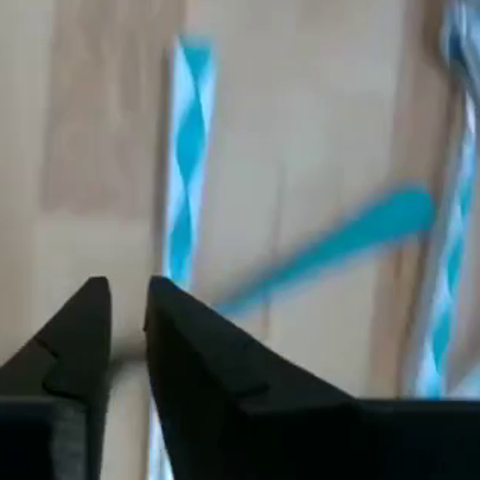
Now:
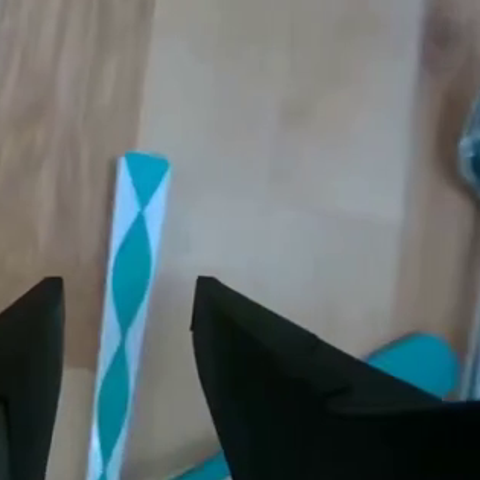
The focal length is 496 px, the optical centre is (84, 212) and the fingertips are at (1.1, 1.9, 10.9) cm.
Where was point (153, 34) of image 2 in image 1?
out of view
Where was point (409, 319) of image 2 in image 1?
[399, 172]
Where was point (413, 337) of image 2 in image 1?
[401, 193]
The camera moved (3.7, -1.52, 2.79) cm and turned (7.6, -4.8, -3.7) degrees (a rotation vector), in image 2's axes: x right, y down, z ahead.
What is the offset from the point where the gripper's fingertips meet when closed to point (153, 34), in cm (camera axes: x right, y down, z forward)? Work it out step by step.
In image 1: out of view, so can't triangulate
Depth by eye ≈ 14.7 cm
Right of the camera = (x - centre x) × depth / focal length = (153 - 84) × 14.7 / 496 = 2.0 cm
Down from the camera = (y - centre y) × depth / focal length = (34 - 212) × 14.7 / 496 = -5.3 cm
From the fingertips = (right, down, depth) - fingertips = (2.0, -5.3, 14.7) - (1.1, 1.9, 10.9) = (0.9, -7.2, 3.8) cm
Would the fingertips close on that exact spot? no
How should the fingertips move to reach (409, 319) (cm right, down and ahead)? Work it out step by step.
In image 1: (399, 172)
Lens distortion: small
With the camera's turn undone = (399, 172) rotated by (-7.6, 4.8, 3.7) degrees = (461, 261)
Shift in y = 261 - 319 = -58 px
Pixels from centre = 261 - 212 = 49 px
Depth = (focal length × move down - pixels from centre × move ahead) / shift = (496 × (-1.52) - 49 × 2.79) / (-58) = (-753.92 - 136.71) / (-58) = -890.63 / (-58) = 15.4 cm
Right of the camera = (x - centre x) × depth / focal length = (409 - 84) × 15.4 / 496 = 10.1 cm
Down from the camera = (y - centre y) × depth / focal length = (319 - 212) × 15.4 / 496 = 3.3 cm
From the fingertips = (right, down, depth) - fingertips = (10.1, 3.3, 15.4) - (1.1, 1.9, 10.9) = (9.0, 1.4, 4.5) cm
Would the fingertips close on that exact spot? no
